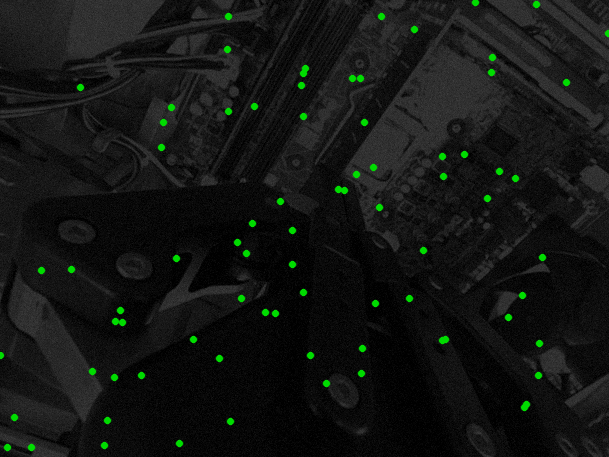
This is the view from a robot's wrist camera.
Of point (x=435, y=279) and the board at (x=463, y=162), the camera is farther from the board at (x=463, y=162).
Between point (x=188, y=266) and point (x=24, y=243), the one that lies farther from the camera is point (x=188, y=266).
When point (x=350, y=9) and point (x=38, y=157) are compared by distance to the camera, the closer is point (x=350, y=9).
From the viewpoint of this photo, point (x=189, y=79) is 10.2 in away.
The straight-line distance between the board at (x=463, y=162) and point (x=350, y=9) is 4.8 in.
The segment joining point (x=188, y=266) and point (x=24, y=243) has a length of 1.5 in.
